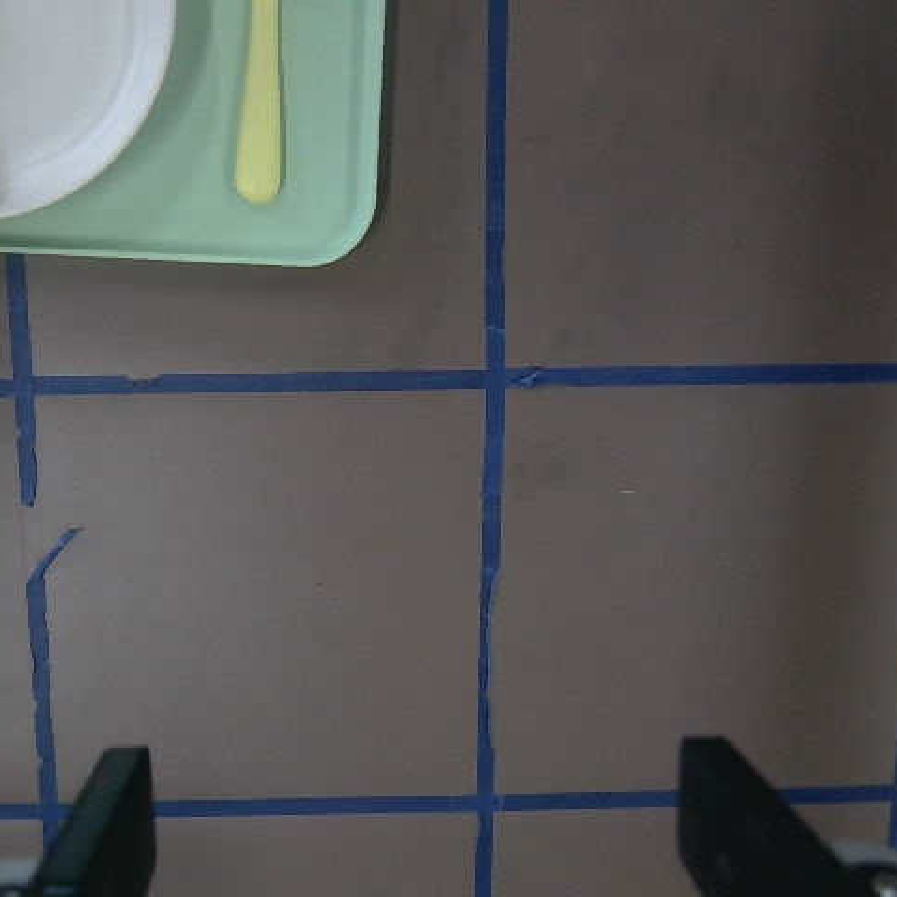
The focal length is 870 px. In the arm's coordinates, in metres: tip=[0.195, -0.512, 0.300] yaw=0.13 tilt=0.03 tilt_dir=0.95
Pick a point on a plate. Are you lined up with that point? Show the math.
Plate: at (62, 73)
Going straight down, the gripper lands at: (361, 512)
Error right in the picture ≈ -0.142 m
Error up in the picture ≈ 0.224 m
Picture right, in the arm's axes = (cos(yaw), sin(yaw)) = (cos(0.13), sin(0.13)) = (0.992, 0.130)
Picture up, in the arm's axes = (-sin(yaw), cos(yaw)) = (-0.130, 0.992)
Move = error right × picture right + error up × picture up = -0.142 × (0.992, 0.130) + 0.224 × (-0.130, 0.992) = (-0.170, 0.204) m
Target = tip + move = (0.195, -0.512) + (-0.170, 0.204) = (0.025, -0.308) m
Length of the move = √((-0.170)² + 0.204²) = 0.266 m
Lined up (within 0.02 m)? 0.266 ≥ 0.02, so no
